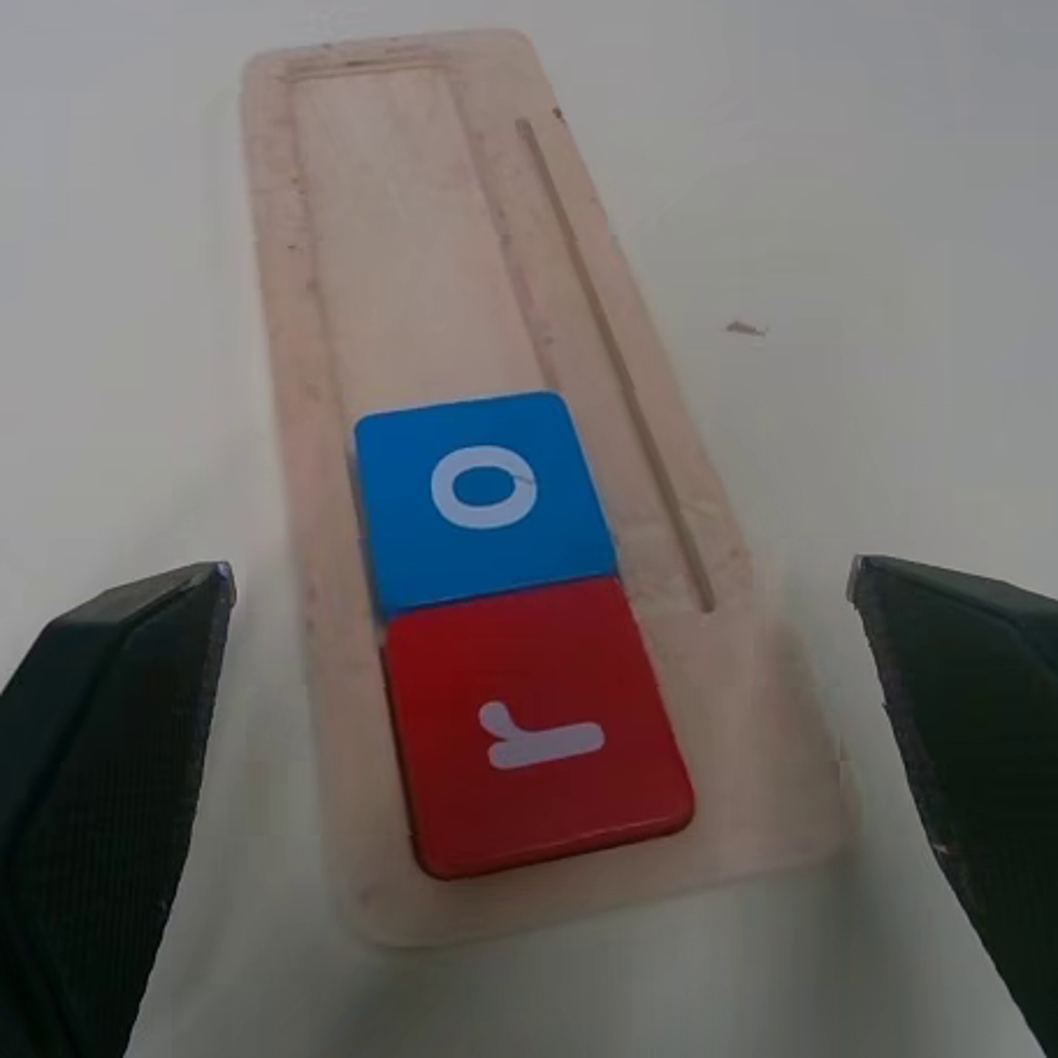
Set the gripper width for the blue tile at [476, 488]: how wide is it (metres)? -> 0.032 metres.
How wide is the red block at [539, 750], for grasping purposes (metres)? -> 0.032 metres.
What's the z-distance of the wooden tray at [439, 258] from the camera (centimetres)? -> 16.5 centimetres.
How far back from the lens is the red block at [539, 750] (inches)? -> 4.3 inches.
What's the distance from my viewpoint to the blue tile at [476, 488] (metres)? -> 0.129 metres.
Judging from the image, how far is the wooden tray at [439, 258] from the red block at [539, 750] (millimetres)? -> 94 millimetres.
